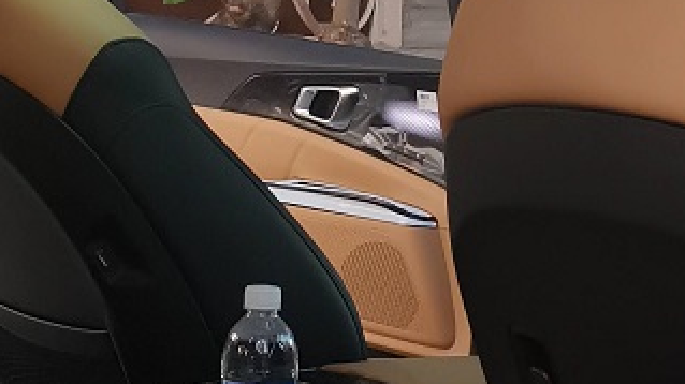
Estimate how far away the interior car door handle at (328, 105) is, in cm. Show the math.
Edges: (292, 108), (365, 108)
True span ≈ 11.5 cm
Apparent span = 365 - 292 = 73 px
Focal length ≈ 1780 px
Depth = focal length · true span / apparent span = 1780 · 11.5 / 73 = 280.4 cm
